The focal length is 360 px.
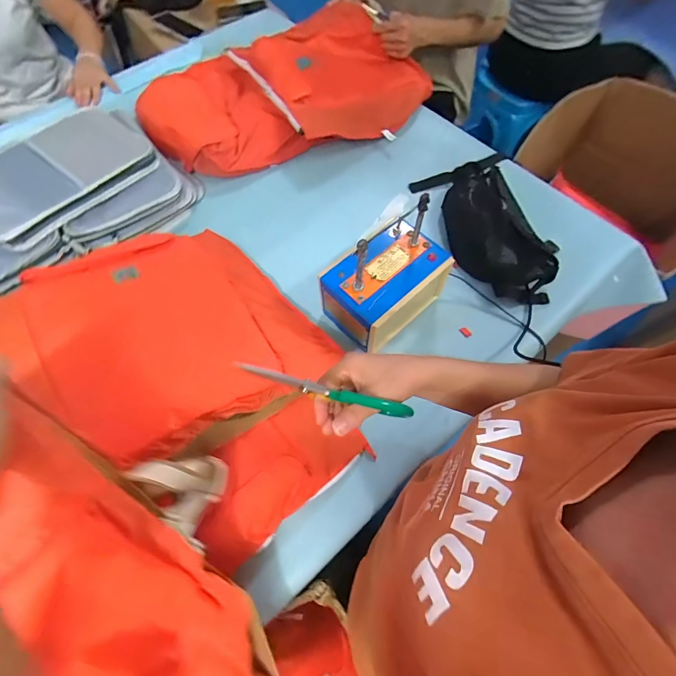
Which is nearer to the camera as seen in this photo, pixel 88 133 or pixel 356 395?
pixel 356 395

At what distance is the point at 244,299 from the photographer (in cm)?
57.0

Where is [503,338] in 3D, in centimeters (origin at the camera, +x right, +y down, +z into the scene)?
(29.1, 0.1, 62.7)

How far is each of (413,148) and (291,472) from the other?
27.71 inches

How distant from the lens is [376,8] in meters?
0.783

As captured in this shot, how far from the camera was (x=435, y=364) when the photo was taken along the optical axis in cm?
35.7

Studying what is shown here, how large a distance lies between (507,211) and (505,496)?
1.851ft

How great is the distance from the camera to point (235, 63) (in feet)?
2.708

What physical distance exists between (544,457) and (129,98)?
1123 mm

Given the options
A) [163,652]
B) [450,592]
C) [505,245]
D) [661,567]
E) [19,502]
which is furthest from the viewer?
[505,245]

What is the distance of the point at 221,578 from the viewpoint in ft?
1.258

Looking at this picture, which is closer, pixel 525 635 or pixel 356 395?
pixel 525 635

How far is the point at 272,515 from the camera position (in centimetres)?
47.0

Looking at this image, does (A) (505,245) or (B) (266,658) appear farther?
(A) (505,245)

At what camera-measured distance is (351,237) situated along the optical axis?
0.743 meters

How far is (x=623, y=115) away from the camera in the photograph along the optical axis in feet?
3.538

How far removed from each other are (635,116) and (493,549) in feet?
4.734

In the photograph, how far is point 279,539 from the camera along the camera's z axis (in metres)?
0.494

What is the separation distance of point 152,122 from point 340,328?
600 mm

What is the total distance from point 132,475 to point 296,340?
0.283 metres

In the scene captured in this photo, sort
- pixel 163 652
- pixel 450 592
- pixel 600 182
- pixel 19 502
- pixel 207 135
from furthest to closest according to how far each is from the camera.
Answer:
pixel 600 182, pixel 207 135, pixel 163 652, pixel 19 502, pixel 450 592

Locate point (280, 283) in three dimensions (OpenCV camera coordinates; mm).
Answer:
(-121, -116, 753)

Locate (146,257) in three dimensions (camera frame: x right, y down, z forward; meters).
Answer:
(-0.299, -0.126, 0.556)
